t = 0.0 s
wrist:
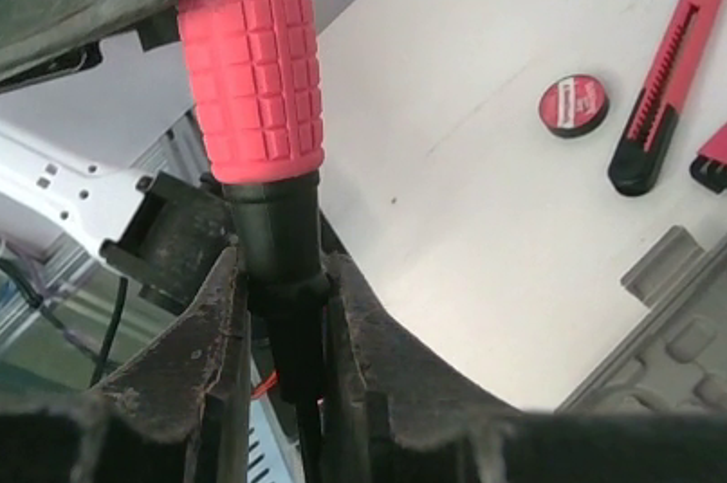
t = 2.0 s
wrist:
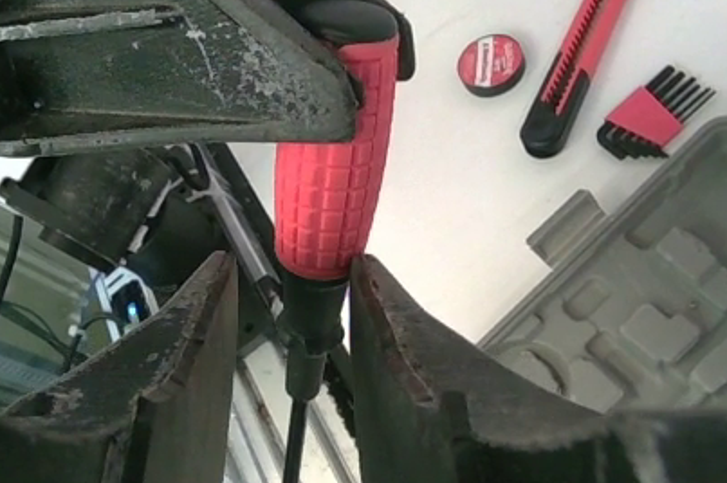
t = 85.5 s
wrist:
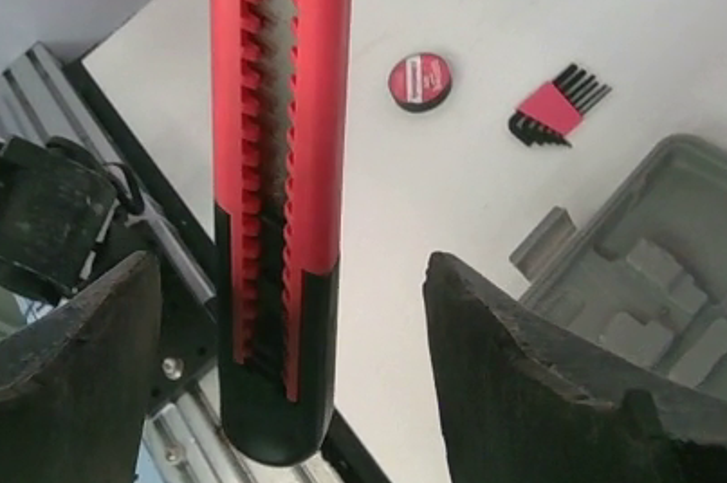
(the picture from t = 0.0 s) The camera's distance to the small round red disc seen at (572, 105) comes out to 45.4 centimeters.
